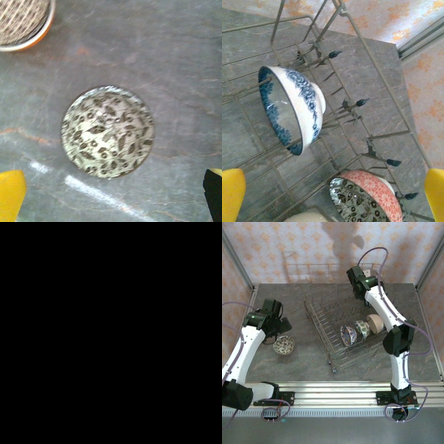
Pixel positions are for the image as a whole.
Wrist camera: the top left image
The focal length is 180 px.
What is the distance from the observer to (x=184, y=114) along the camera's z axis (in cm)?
29.2

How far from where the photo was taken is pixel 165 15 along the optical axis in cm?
28.3

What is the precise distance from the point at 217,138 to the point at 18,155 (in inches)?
12.52

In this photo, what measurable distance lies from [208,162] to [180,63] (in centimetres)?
16.8

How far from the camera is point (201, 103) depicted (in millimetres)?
293

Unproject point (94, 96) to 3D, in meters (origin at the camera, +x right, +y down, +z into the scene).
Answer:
(-0.021, -0.020, 0.245)

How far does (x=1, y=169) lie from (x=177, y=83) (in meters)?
0.305

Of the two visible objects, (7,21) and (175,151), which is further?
(175,151)

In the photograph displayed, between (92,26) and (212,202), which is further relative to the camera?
(92,26)

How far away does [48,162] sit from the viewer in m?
0.280

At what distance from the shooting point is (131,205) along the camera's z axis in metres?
0.291

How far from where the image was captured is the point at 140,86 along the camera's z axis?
28.5 cm

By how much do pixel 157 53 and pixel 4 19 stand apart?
224mm

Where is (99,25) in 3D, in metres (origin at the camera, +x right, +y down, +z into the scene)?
(-0.018, -0.130, 0.277)

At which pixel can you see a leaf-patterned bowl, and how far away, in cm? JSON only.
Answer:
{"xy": [108, 131], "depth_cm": 28.4}

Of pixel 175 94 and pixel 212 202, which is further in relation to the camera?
pixel 175 94

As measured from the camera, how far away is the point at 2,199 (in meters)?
0.078

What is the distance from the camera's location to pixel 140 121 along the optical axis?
0.833ft
